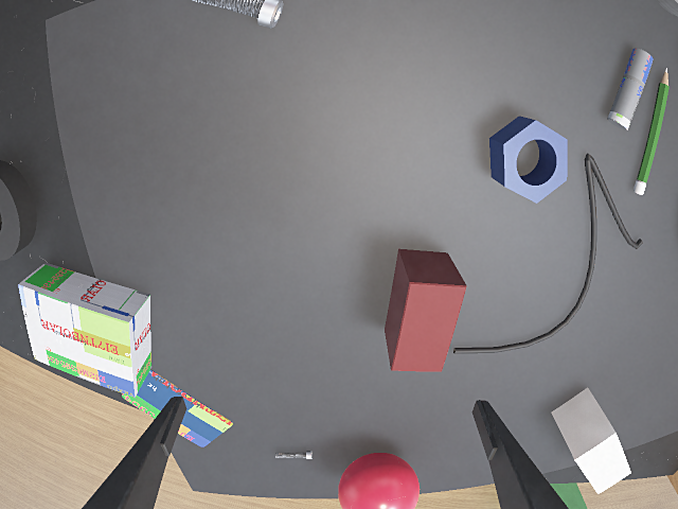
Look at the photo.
Compute the depth of the bolt at column 252, row 9 in camera coordinates.
A. 0.327 m
B. 0.157 m
=> B
How much distance separates the camera from the card at column 197, row 415?
A. 0.284 m
B. 0.072 m
C. 0.180 m
D. 0.114 m
=> A
The box at column 88, row 327 is how far from the camera?
A. 0.423 m
B. 0.867 m
C. 0.206 m
=> C
what depth is the surface at column 344, row 56 at
A. 0.292 m
B. 0.178 m
C. 0.479 m
=> B
